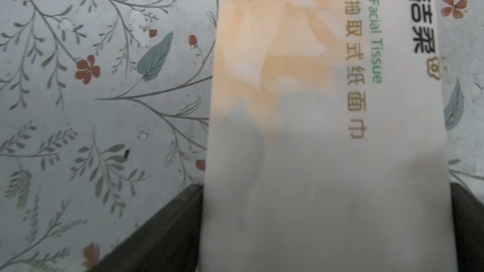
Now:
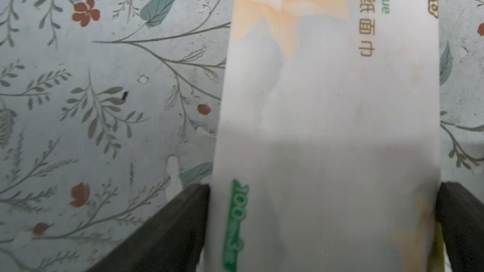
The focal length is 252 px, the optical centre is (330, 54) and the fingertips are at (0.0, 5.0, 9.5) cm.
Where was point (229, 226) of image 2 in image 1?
out of view
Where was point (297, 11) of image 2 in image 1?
[277, 89]
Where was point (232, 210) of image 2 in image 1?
out of view
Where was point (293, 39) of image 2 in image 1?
[275, 122]
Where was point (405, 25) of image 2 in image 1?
[401, 95]
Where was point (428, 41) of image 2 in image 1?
[430, 111]
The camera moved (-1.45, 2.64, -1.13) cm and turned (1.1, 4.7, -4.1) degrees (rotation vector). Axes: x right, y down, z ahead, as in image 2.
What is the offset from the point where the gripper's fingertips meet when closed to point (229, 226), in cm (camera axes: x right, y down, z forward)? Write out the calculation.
Match in image 1: out of view, so can't triangulate
Depth ≈ 8.8 cm
Right of the camera ≈ -3.5 cm
Down from the camera ≈ 5.6 cm
Offset = (right, down, depth) − fingertips = (-3.5, 5.6, 8.8) − (0.0, 5.0, 9.5) = (-3.5, 0.6, -0.7) cm
Would the fingertips close on that exact spot? maybe
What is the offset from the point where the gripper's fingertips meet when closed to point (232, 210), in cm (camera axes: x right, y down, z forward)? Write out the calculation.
Match in image 1: out of view, so can't triangulate
Depth ≈ 8.8 cm
Right of the camera ≈ -3.4 cm
Down from the camera ≈ 5.1 cm
Offset = (right, down, depth) − fingertips = (-3.4, 5.1, 8.8) − (0.0, 5.0, 9.5) = (-3.4, 0.1, -0.7) cm
Would the fingertips close on that exact spot? maybe
